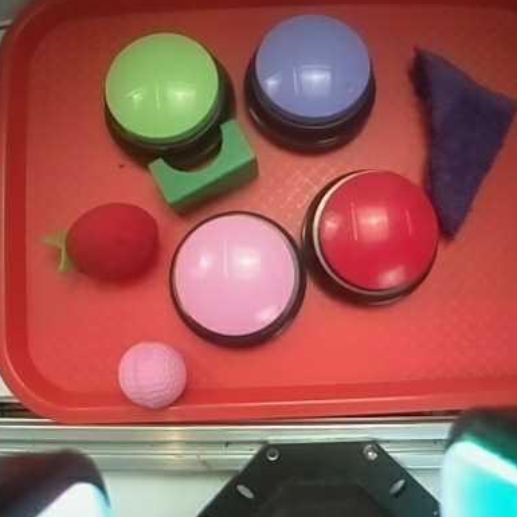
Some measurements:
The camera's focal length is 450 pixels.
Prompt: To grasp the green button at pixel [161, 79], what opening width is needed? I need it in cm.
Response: 7.5 cm

